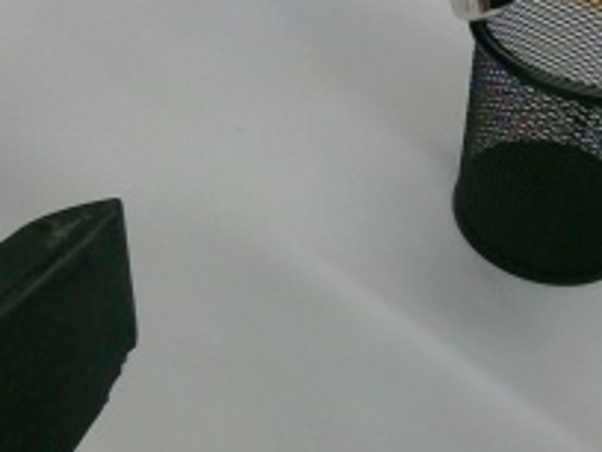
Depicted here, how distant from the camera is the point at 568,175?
0.683ft

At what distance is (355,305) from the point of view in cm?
25.3

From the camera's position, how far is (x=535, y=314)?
9.54 inches

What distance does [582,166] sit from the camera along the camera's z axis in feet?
0.667

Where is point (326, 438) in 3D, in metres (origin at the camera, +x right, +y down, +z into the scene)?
(0.009, 0.071, 0.220)

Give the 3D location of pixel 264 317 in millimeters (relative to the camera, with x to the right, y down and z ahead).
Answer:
(-13, 35, 254)

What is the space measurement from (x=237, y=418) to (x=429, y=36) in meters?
0.249

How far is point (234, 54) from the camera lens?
1.217ft

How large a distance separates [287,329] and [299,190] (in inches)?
2.85

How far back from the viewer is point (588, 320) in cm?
23.8

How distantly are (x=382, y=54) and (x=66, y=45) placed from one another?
18.3 cm

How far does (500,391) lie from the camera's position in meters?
0.224

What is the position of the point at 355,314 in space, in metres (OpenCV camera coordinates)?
(0.022, 0.034, 0.250)

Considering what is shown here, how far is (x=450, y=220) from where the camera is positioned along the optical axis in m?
0.277

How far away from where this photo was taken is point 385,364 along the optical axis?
0.773 feet

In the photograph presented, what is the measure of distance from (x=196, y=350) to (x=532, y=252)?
0.132 m

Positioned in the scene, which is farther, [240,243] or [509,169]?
[240,243]

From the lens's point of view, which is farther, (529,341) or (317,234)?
(317,234)

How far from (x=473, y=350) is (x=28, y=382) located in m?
0.194

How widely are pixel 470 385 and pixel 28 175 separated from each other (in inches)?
8.73

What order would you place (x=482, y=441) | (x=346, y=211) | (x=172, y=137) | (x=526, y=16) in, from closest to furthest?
(x=482, y=441)
(x=526, y=16)
(x=346, y=211)
(x=172, y=137)

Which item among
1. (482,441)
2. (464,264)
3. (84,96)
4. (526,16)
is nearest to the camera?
(482,441)
